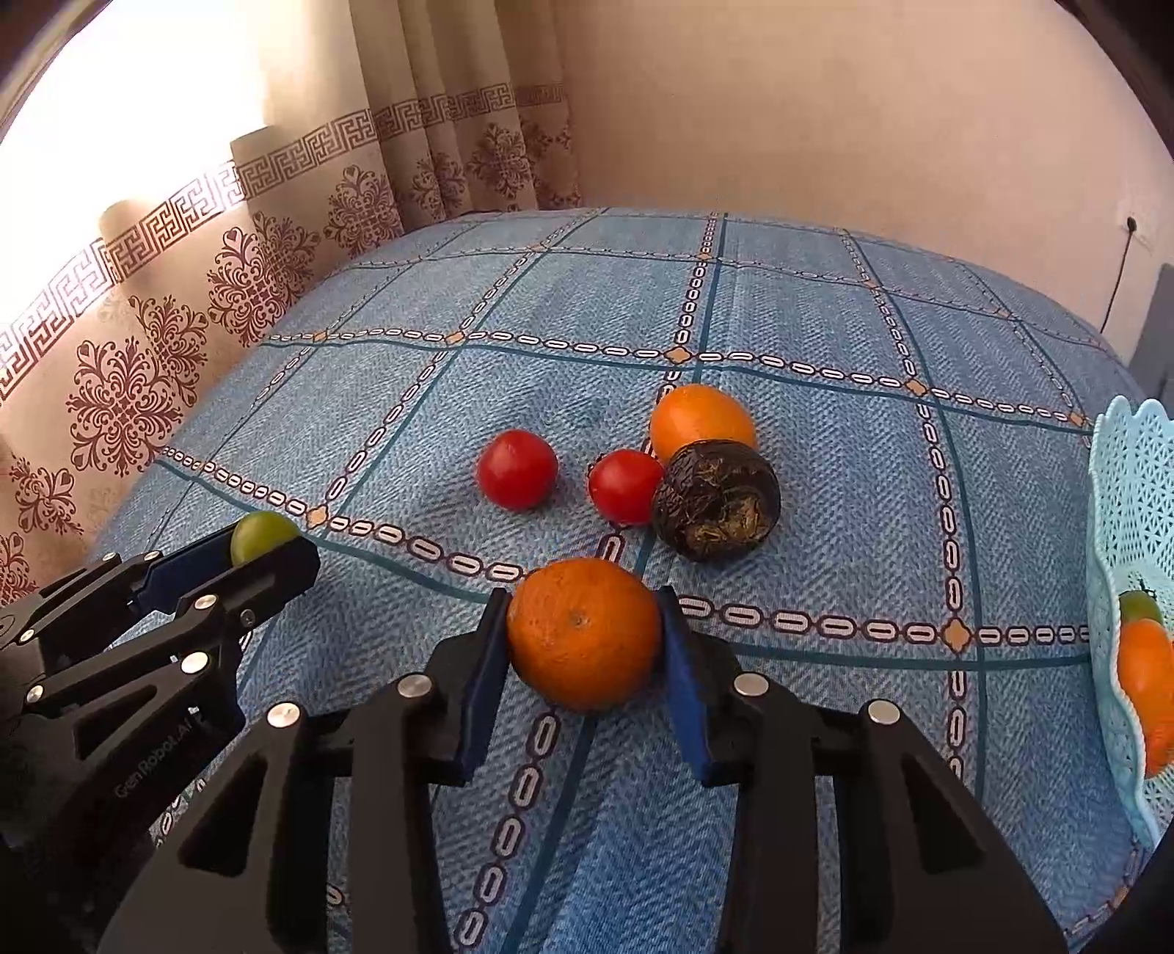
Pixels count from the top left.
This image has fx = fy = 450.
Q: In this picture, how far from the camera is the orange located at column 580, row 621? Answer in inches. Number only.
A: 3.9
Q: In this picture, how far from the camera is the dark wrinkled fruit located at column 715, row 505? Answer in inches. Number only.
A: 4.9
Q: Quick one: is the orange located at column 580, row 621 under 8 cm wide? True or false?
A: True.
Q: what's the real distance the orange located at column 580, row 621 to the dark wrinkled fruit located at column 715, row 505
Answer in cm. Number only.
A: 5.2
